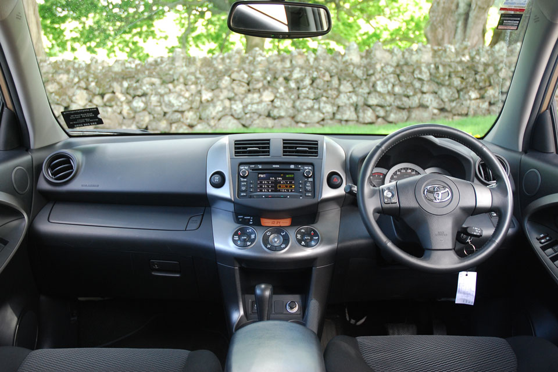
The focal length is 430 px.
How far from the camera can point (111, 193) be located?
2355mm

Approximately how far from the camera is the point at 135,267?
241cm

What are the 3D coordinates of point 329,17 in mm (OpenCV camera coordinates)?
(275, -911, 2314)

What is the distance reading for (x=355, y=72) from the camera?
5.76m

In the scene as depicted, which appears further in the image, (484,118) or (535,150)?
(484,118)

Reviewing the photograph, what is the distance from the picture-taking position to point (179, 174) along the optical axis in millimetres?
2326

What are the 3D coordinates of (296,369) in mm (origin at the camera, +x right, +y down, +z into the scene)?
(48, 499, 1164)

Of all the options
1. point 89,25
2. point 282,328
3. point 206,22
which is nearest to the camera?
point 282,328

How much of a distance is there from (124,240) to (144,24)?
61.0 inches

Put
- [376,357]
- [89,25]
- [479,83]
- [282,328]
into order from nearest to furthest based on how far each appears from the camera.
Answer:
[282,328] < [376,357] < [89,25] < [479,83]

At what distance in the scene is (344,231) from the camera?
7.47ft

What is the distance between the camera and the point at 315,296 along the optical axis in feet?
7.57

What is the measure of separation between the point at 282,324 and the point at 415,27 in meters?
4.68

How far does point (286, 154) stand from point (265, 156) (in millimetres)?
115

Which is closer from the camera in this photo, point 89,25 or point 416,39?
point 89,25

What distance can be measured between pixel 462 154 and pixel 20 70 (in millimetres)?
2302

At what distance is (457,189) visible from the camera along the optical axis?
179cm

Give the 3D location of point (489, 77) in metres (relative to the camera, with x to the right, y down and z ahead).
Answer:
(2.04, -1.05, 4.14)

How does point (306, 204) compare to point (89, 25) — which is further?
point (89, 25)

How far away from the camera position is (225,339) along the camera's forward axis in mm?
2789

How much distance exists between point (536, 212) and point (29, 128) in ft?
8.94

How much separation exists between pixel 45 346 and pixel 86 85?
223 cm

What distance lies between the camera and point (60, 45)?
9.09 feet
